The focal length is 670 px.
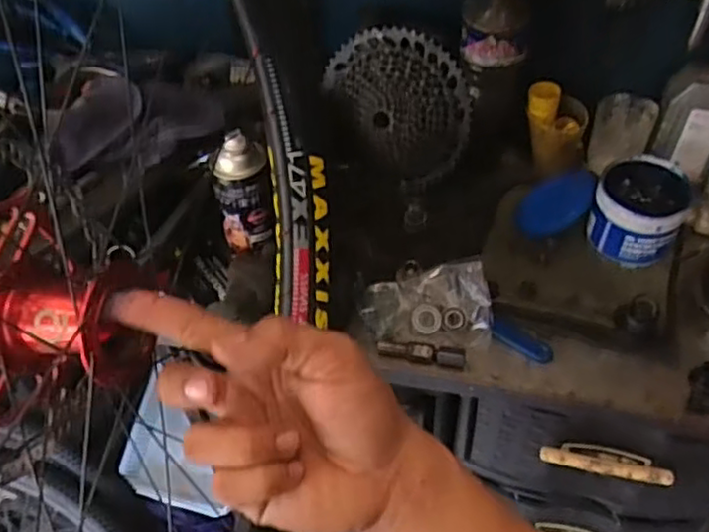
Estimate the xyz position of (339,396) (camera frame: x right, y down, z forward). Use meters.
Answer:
(-0.007, 0.061, 0.316)

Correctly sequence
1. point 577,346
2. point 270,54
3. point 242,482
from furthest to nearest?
point 577,346, point 270,54, point 242,482

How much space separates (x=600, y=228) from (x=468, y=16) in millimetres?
292

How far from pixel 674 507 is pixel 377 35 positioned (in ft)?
2.221

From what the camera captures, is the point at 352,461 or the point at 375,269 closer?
the point at 352,461

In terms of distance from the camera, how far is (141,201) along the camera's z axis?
2.558 feet

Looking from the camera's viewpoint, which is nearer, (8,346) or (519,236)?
(8,346)

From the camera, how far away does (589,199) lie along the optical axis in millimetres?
804

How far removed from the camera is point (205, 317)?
352mm

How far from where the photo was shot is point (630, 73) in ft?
2.682

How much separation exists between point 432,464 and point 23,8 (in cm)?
91.4

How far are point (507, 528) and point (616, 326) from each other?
1.474 feet

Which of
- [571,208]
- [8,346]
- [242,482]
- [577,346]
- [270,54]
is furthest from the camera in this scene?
[571,208]

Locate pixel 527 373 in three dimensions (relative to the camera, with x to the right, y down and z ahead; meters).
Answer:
(0.184, 0.115, 0.718)

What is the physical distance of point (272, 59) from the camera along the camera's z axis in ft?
1.886

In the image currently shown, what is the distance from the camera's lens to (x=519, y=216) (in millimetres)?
851

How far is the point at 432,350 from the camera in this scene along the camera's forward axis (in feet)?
2.355

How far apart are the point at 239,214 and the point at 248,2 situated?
0.264 m

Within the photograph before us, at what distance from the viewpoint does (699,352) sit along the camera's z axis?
2.423ft

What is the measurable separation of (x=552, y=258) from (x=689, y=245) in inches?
6.82

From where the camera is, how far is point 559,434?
2.518ft

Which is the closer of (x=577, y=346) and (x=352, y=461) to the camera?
(x=352, y=461)

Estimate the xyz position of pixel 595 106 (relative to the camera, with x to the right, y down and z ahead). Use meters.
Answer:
(0.303, -0.201, 0.850)
